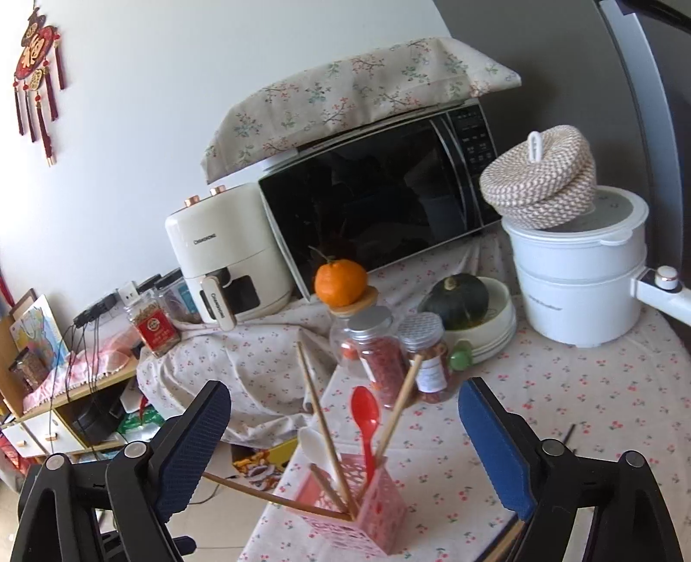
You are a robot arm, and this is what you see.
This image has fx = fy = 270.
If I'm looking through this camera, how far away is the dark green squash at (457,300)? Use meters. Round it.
It's roughly 0.45 m from the lens.
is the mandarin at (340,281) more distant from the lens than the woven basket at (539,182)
Yes
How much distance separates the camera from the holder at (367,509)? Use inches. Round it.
Its depth is about 9 in.
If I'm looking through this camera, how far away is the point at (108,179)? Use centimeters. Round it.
78 cm or so.
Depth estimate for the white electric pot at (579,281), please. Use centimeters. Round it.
That's 33 cm.
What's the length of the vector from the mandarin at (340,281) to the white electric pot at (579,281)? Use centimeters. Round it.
Around 34 cm.
